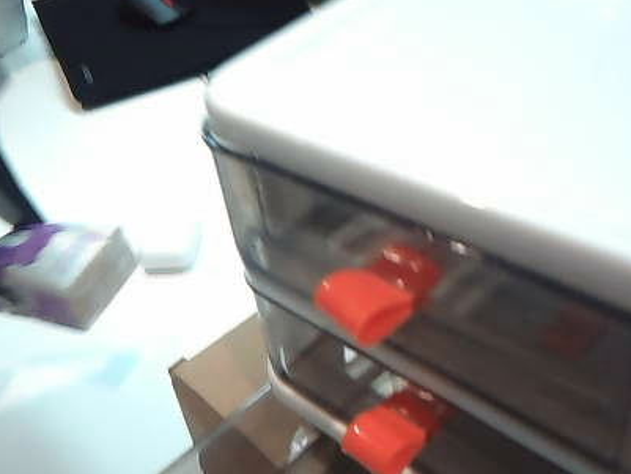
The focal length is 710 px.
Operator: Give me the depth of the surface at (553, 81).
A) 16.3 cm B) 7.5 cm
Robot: A
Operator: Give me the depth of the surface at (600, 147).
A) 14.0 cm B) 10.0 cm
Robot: A
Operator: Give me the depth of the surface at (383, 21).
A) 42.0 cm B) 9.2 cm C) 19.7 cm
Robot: C
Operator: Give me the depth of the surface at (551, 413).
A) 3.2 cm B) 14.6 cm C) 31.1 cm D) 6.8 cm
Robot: B
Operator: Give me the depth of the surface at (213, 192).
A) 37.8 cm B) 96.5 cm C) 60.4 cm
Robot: C
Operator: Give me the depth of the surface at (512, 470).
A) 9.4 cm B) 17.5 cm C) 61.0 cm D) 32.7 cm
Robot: B
